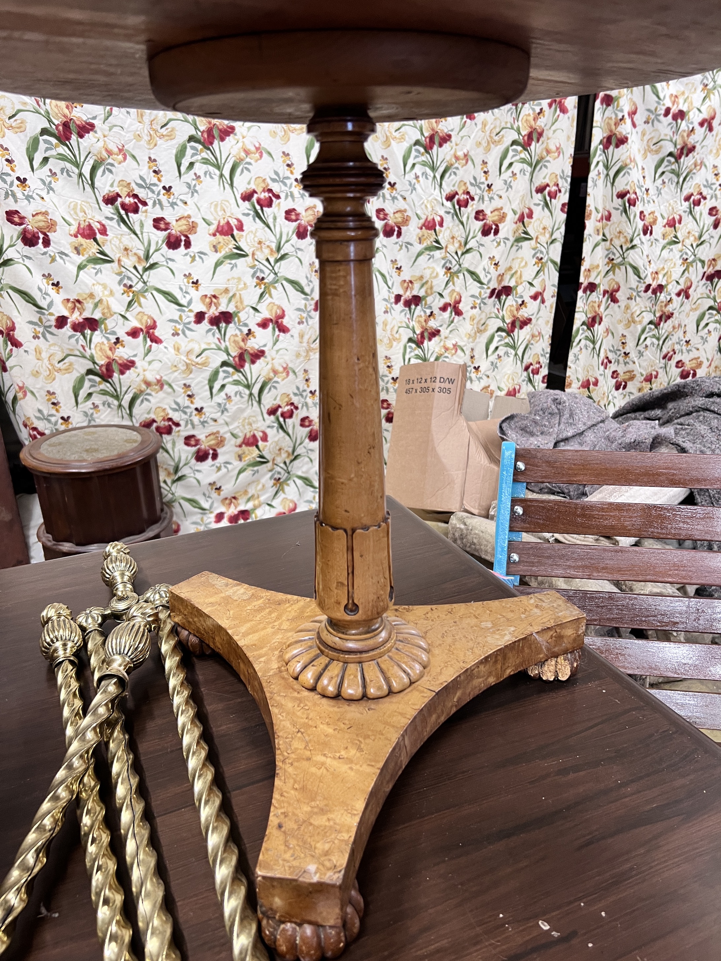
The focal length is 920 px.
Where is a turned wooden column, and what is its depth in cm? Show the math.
Position in the image: (349, 394)
Edge pixels: (341, 114), (357, 648)
Apparent size = √((357 - 341)² + (648 - 114)²) = 534 px
Actual size ≈ 51.1 cm
Depth = focal length · actual size / apparent size = 920 · 51.1 / 534 = 88.0 cm
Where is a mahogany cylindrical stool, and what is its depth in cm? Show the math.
Position in the image: (97, 487)
Edge pixels: (36, 485), (160, 493)
Apparent size = √((160 - 36)² + (493 - 485)²) = 124 px
Actual size ≈ 30.6 cm
Depth = focal length · actual size / apparent size = 920 · 30.6 / 124 = 227.0 cm
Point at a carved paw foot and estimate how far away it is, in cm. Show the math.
Position in the image: (557, 667)
Edge pixels: (526, 673), (580, 660)
Apparent size = √((580 - 526)² + (673 - 660)²) = 56 px
Actual size ≈ 6.0 cm
Depth = focal length · actual size / apparent size = 920 · 6.0 / 56 = 98.6 cm
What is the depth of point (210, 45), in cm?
70.2
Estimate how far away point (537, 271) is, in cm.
314.6
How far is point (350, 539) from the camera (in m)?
0.903
